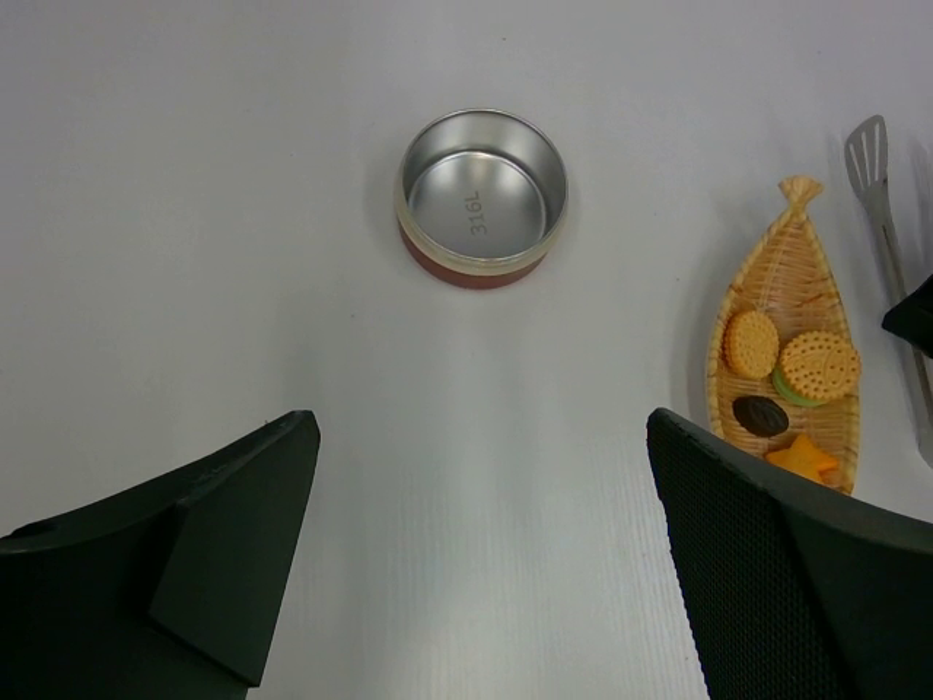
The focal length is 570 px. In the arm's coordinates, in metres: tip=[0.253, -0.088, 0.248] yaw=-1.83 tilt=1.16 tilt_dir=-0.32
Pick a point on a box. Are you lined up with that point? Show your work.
Box: pixel (478, 204)
Spot straight below the gripper: (440, 480)
Gap right in the picture ≈ 0.024 m
Gap up in the picture ≈ 0.191 m
Picture right, in the arm's axes = (cos(yaw), sin(yaw)) = (cos(-1.83), sin(-1.83)) = (-0.256, -0.967)
Picture up, in the arm's axes = (-sin(yaw), cos(yaw)) = (0.967, -0.256)
Move = gap right · picture right + gap up · picture up = 0.024 · (-0.256, -0.967) + 0.191 · (0.967, -0.256) = (0.179, -0.072) m
Goal = tip + move = (0.253, -0.088) + (0.179, -0.072) = (0.432, -0.160) m
Length of the move = √(0.179² + (-0.072)²) = 0.193 m
Lined up (within 0.02 m)? 0.193 ≥ 0.02, so no
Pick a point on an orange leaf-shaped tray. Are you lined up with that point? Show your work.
Orange leaf-shaped tray: pixel (787, 279)
Spot straight below the gripper: (440, 480)
Gap right in the picture ≈ 0.243 m
Gap up in the picture ≈ 0.138 m
Picture right, in the arm's axes = (cos(yaw), sin(yaw)) = (cos(-1.83), sin(-1.83)) = (-0.256, -0.967)
Picture up, in the arm's axes = (-sin(yaw), cos(yaw)) = (0.967, -0.256)
Move = gap right · picture right + gap up · picture up = 0.243 · (-0.256, -0.967) + 0.138 · (0.967, -0.256) = (0.071, -0.270) m
Goal = tip + move = (0.253, -0.088) + (0.071, -0.270) = (0.324, -0.358) m
Length of the move = √(0.071² + (-0.270)²) = 0.279 m
Lined up (within 0.02 m)? 0.279 ≥ 0.02, so no
